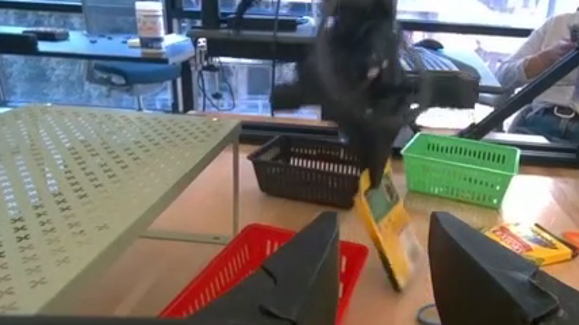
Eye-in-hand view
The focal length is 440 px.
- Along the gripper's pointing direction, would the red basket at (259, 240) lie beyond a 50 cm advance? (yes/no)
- No.
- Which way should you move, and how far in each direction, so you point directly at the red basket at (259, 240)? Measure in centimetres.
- 8.6 cm left and 15.0 cm down.
